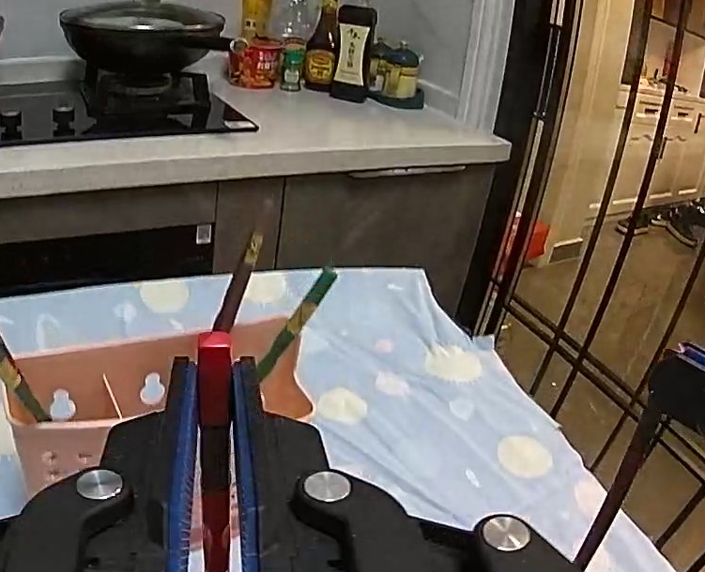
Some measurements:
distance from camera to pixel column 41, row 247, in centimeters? The depth is 77.5 cm.
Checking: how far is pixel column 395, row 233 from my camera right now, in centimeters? Roughly 114.8 cm from the viewpoint.
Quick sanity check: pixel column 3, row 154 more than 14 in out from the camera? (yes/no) yes
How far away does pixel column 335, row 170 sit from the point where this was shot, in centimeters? Roughly 97.8 cm.
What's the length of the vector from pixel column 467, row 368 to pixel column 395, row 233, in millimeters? Looks like 579 mm.
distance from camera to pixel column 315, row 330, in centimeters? Estimated at 61.3 cm.
